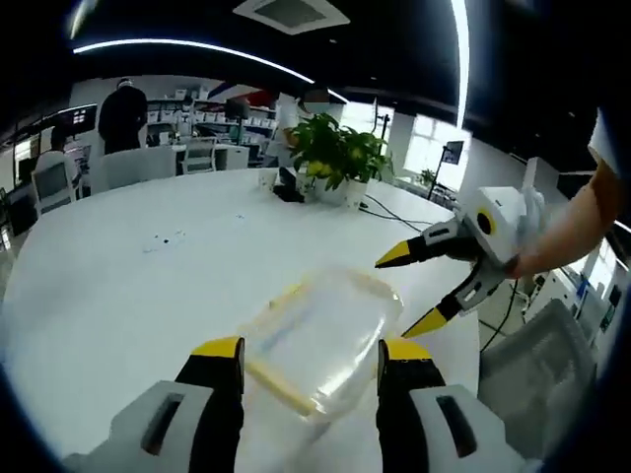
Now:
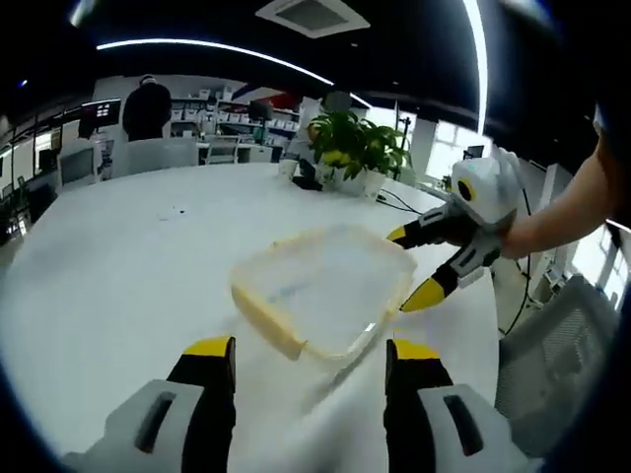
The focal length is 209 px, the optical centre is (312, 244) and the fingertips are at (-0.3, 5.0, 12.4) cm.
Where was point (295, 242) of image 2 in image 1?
[288, 296]
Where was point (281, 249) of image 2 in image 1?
[277, 307]
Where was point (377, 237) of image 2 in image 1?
[364, 277]
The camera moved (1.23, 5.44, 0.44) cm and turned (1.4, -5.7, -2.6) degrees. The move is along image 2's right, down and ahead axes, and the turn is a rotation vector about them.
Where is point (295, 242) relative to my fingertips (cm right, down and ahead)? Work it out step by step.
Match in image 1: (288, 296)
Lens distortion: small
With the camera's turn undone = (288, 296) rotated by (-1.4, 5.7, 2.6) degrees = (306, 300)
Shift in y = 300 − 242 = 58 px
Pixels from centre = 300 − 244 = 56 px
Depth = (focal length × move down − pixels from centre × move ahead) / shift = (209 × 5.44 − 56 × 0.44) / 58 = (1136.96 − 24.64) / 58 = 1112.32 / 58 = 19.2 cm
Right of the camera = (x − centre x) × depth / focal length = (295 − 312) × 19.2 / 209 = -1.6 cm
Down from the camera = (y − centre y) × depth / focal length = (242 − 244) × 19.2 / 209 = -0.2 cm
From the fingertips = (right, down, depth) − fingertips = (-1.6, -0.2, 19.2) − (-0.3, 5.0, 12.4) = (-1.3, -5.2, 6.8) cm
Is that point where the fingertips would close? no
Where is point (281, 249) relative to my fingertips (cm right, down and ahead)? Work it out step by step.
Match in image 1: (277, 307)
Lens distortion: small
With the camera's turn undone = (277, 307) rotated by (-1.4, 5.7, 2.6) degrees = (295, 311)
Shift in y = 311 − 249 = 62 px
Pixels from centre = 311 − 244 = 67 px
Depth = (focal length × move down − pixels from centre × move ahead) / shift = (209 × 5.44 − 67 × 0.44) / 62 = (1136.96 − 29.48) / 62 = 1107.48 / 62 = 17.9 cm
Right of the camera = (x − centre x) × depth / focal length = (281 − 312) × 17.9 / 209 = -2.7 cm
Down from the camera = (y − centre y) × depth / focal length = (249 − 244) × 17.9 / 209 = 0.4 cm
From the fingertips = (right, down, depth) − fingertips = (-2.7, 0.4, 17.9) − (-0.3, 5.0, 12.4) = (-2.4, -4.6, 5.5) cm
Is that point where the fingertips would close? no
